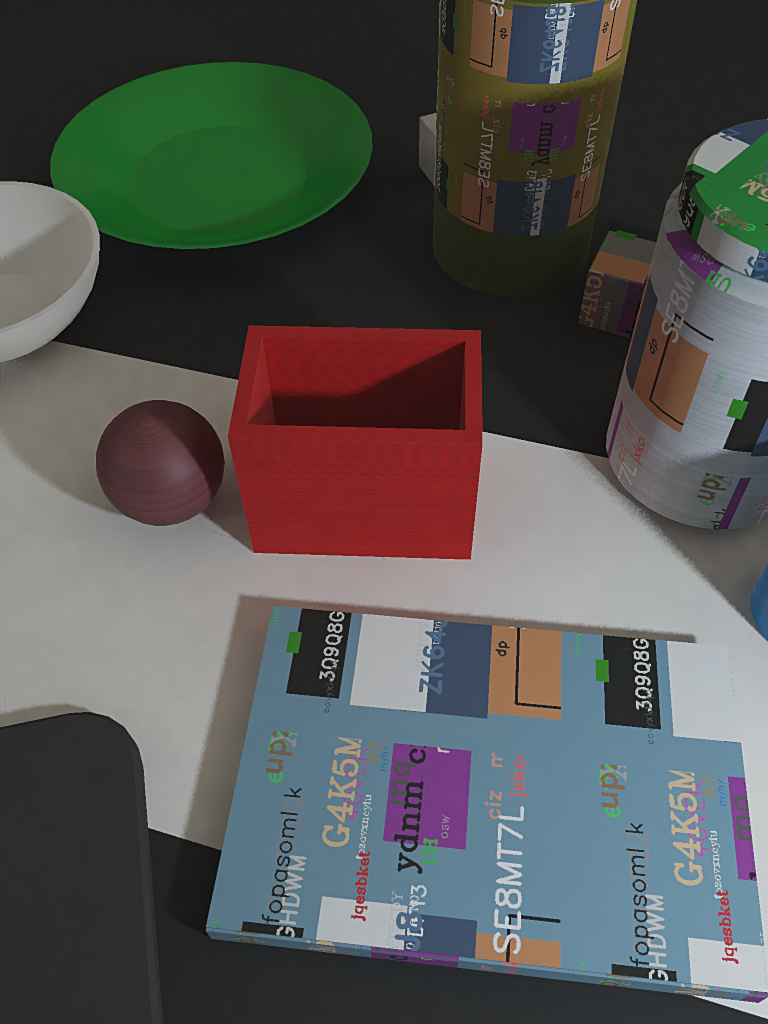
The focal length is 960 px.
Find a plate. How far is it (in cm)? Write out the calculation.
Pixel: (212, 154)
Edge pixels: (50, 166), (371, 144)
Apparent size = √((371 − 50)² + (166 − 144)²) = 322 px
Actual size ≈ 18.6 cm
Depth = focal length × actual size ÷ apparent size = 960 × 18.6 ÷ 322 = 55.5 cm
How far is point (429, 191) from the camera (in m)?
0.574
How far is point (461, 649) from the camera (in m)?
0.377
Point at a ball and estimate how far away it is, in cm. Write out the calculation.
Pixel: (160, 462)
Edge pixels: (96, 463), (224, 463)
Apparent size = 224 − 96 = 128 px
Actual size ≈ 5.3 cm
Depth = focal length × actual size ÷ apparent size = 960 × 5.3 ÷ 128 = 39.8 cm
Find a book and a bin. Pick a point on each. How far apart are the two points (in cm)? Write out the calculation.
Book: at (496, 804), depth ≈ 34.0 cm
Bin: at (359, 467), depth ≈ 36.9 cm
Gap across the image ≈ 13.1 cm
Depth gap = 36.9 − 34.0 = 2.9 cm
Straight-line distance = √(gap across the image² + depth gap²) = √(13.1² + 2.9²) = 13.4 cm
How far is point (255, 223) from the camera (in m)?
0.552
